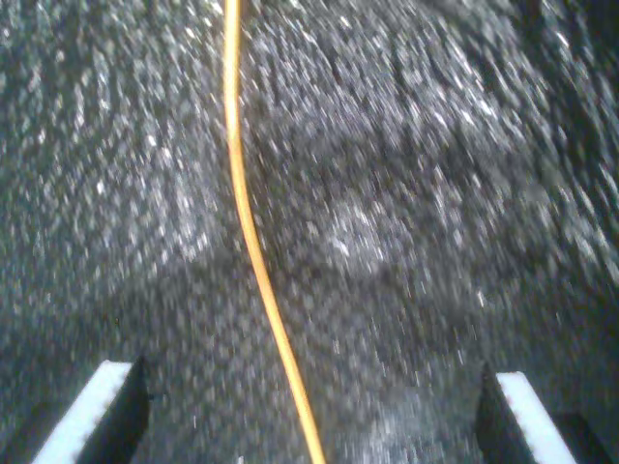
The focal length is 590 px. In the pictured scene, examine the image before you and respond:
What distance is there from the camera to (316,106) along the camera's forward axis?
0.974ft

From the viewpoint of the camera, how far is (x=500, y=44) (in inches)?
11.97

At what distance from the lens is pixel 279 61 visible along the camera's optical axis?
0.975ft

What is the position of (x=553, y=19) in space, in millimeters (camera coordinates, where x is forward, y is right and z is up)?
(306, 122, 109)

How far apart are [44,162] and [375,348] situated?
0.608 feet

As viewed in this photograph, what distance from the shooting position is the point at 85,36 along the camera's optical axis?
0.959ft

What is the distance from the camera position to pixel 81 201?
28.8cm

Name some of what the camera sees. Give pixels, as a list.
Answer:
- cable (249, 227)

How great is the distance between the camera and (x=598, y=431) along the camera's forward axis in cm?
29.2

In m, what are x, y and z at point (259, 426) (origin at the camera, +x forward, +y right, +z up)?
(0.284, -0.027, -0.095)

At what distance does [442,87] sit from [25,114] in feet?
0.677

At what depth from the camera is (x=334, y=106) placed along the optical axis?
0.976 ft

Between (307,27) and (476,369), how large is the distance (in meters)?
0.191

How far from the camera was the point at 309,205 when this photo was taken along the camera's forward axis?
294mm

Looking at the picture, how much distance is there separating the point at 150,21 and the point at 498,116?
0.181 meters
